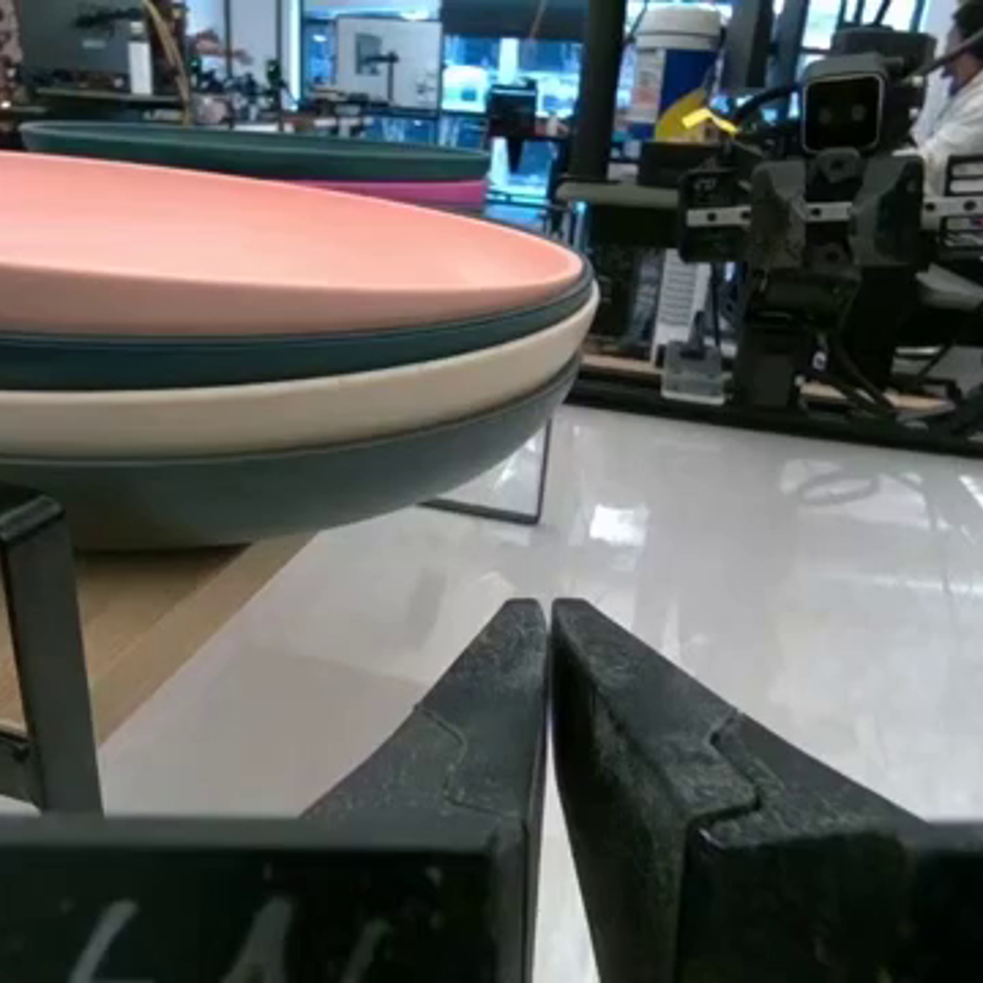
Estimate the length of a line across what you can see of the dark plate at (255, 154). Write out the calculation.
Real size ≈ 17.7 cm
Edge pixels: (22, 138), (488, 170)
Size in pixels = sqrt((488 - 22)^2 + (170 - 138)^2) = 467 px
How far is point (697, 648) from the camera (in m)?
0.422
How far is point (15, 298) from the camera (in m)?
0.115
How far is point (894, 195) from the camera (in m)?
0.503
